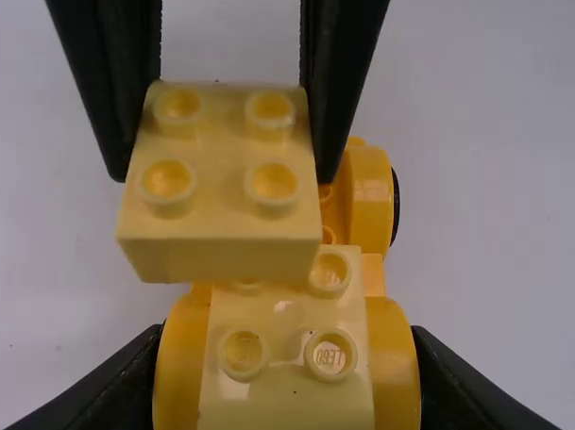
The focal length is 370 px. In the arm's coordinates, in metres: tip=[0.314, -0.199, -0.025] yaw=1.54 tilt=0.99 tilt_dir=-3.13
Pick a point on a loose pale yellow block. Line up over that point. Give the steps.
Loose pale yellow block: at (222, 229)
Where the gripper would land: (282, 347)
Gap right in the image ≈ -0.006 m
Gap up in the image ≈ 0.010 m
Image right, in the arm's axes = (cos(yaw), sin(yaw)) = (cos(1.54), sin(1.54)) = (0.031, 1.000)
Image up, in the arm's axes = (-sin(yaw), cos(yaw)) = (-1.000, 0.031)
Move = gap right * image right + gap up * image up = -0.006 * (0.031, 1.000) + 0.010 * (-1.000, 0.031) = (-0.010, -0.006) m
Target = tip + move = (0.314, -0.199) + (-0.010, -0.006) = (0.304, -0.205) m
Distance to move = sqrt((-0.010)^2 + (-0.006)^2) = 0.012 m
Lined up already (within 0.02 m)? 0.012 < 0.02, so yes
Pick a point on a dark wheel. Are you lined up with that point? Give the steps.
Dark wheel: at (396, 209)
Where the gripper would land: (282, 347)
Gap right in the image ≈ 0.033 m
Gap up in the image ≈ 0.035 m
Image right, in the arm's axes = (cos(yaw), sin(yaw)) = (cos(1.54), sin(1.54)) = (0.031, 1.000)
Image up, in the arm's axes = (-sin(yaw), cos(yaw)) = (-1.000, 0.031)
Move = gap right * image right + gap up * image up = 0.033 * (0.031, 1.000) + 0.035 * (-1.000, 0.031) = (-0.034, 0.034) m
Target = tip + move = (0.314, -0.199) + (-0.034, 0.034) = (0.280, -0.165) m
Distance to move = sqrt((-0.034)^2 + 0.034^2) = 0.048 m
Lined up (within 0.02 m)? 0.048 >= 0.02, so no
